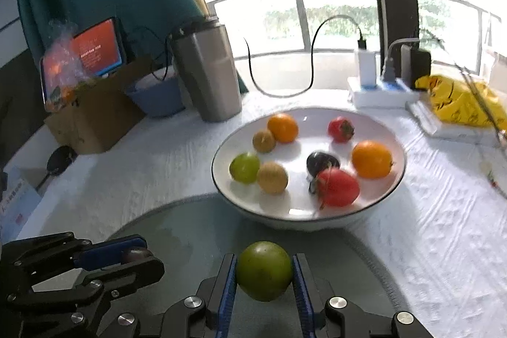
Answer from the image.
Where is the red tomato at (341, 128) relative to the green fruit at (263, 265) in the image, left or right? Answer: right
right or left: where does the green fruit at (263, 265) have to go to get to the orange at (372, 158)? Answer: right
In terms of the image's left and right, which way does the orange at (372, 158) go to reach the white plate at (292, 209)? Answer: left
When the green fruit at (263, 265) is moved over to the white plate at (292, 209), does it end up farther from the camera or closer to it? Answer: farther
does moving the green fruit at (263, 265) to the red tomato at (341, 128) mean bringing it closer to the camera or farther from the camera? Answer: farther
i need to know: does the green fruit at (263, 265) go farther from the camera or closer to the camera when it's moved to the orange at (372, 158)? Answer: farther
Looking at the frame, which way is the green fruit at (263, 265) from the red tomato at (341, 128), up or down? Answer: down
Which way does the green fruit at (263, 265) have to go in the picture to reach the white plate at (292, 209)? Up or down? Answer: up
